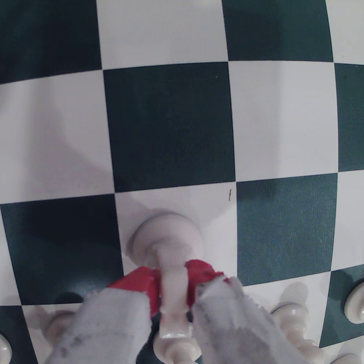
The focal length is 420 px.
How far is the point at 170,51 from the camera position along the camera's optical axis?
11.7 centimetres

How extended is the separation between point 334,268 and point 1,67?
0.13m

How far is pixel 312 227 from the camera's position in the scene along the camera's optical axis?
0.14 m

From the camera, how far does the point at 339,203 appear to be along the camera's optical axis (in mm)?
136

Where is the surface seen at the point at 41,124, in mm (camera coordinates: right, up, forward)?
(-41, 17, 117)

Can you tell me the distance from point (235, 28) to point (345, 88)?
0.04 m

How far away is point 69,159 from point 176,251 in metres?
0.04

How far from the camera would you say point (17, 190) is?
0.396ft

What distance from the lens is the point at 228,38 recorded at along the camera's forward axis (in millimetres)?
118

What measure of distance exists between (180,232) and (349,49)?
84 millimetres

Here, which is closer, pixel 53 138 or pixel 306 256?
pixel 53 138

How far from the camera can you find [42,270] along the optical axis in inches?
5.04

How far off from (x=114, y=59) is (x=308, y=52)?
6.1cm

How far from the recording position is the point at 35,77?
0.11 meters

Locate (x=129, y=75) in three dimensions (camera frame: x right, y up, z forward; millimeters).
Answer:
(-15, 31, 117)

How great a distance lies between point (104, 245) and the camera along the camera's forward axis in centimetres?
12.8

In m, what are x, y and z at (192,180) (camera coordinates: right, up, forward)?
(0.003, 0.001, 0.127)

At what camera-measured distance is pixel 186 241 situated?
0.412 feet

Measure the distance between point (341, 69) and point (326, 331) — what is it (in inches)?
3.99
